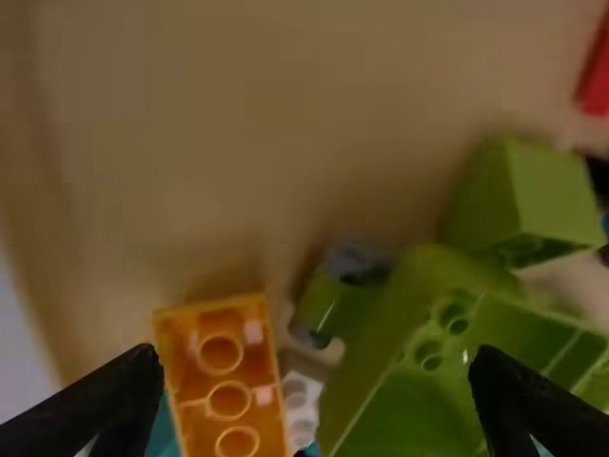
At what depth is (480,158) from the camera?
0.396 ft

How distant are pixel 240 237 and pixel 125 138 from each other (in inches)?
1.64

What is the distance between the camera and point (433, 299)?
3.49 inches

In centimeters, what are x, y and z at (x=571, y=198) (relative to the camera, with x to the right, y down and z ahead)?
(7.9, -1.0, 11.2)

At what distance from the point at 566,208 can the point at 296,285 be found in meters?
0.087

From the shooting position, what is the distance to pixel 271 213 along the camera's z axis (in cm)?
11.4

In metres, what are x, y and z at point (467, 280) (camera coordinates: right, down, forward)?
(0.040, 0.012, 0.095)

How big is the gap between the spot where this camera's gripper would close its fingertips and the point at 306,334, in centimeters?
2.6

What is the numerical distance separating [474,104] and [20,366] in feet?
0.540

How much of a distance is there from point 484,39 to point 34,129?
0.402 feet

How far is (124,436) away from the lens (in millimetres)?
81

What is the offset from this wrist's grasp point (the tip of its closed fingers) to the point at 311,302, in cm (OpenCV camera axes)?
(-0.1, -1.3, 2.0)

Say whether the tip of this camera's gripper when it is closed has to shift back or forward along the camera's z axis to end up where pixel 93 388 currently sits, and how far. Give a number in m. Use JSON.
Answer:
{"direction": "back", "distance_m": 0.027}

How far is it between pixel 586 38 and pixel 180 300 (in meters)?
0.150

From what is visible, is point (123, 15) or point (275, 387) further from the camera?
point (275, 387)

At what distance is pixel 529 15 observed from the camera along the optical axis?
106 millimetres

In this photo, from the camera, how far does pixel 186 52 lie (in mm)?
91

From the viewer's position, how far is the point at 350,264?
11.4 centimetres

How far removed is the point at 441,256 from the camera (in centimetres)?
10.2

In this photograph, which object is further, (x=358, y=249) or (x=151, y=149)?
(x=358, y=249)

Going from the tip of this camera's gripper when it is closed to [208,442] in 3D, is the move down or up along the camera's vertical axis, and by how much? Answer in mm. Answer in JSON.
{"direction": "down", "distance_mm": 33}

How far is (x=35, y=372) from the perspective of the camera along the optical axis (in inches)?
4.71

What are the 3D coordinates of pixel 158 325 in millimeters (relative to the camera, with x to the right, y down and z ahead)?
(-44, 27, 106)
